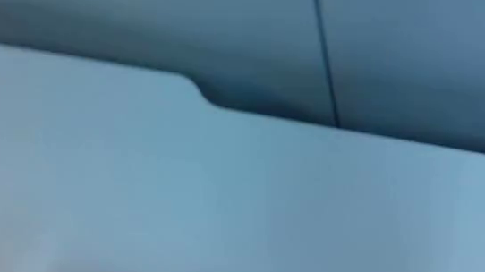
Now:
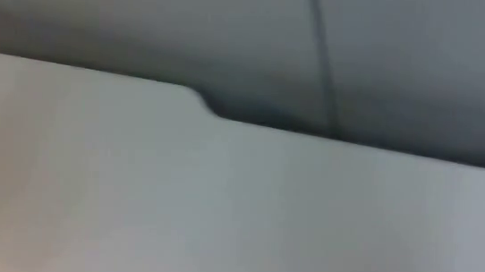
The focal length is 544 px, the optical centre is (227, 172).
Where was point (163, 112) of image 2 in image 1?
[158, 102]
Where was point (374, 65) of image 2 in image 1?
[379, 51]
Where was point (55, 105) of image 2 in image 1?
[45, 95]
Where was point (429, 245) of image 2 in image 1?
[436, 238]
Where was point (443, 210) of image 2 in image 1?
[451, 202]
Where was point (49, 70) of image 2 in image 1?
[39, 58]
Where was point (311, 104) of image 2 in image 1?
[312, 92]
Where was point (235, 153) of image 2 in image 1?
[234, 144]
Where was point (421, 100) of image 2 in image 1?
[427, 87]
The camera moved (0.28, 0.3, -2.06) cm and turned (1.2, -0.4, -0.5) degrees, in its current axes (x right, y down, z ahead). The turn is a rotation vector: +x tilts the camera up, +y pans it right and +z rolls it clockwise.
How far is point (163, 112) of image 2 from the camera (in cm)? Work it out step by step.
In image 1: (158, 102)
Lens distortion: small
Corrected for the turn = (158, 102) rotated by (-1.2, 0.4, 0.5) degrees = (163, 113)
Parallax in y = 113 − 112 = 1 px, too small to triangulate
Depth ≈ 61.3 cm
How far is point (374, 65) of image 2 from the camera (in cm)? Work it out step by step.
In image 1: (379, 51)
Lens distortion: small
Corrected for the turn = (379, 51) rotated by (-1.2, 0.4, 0.5) degrees = (383, 64)
Parallax in x = 383 − 374 = 9 px, too small to triangulate
Depth ≈ 50.3 cm
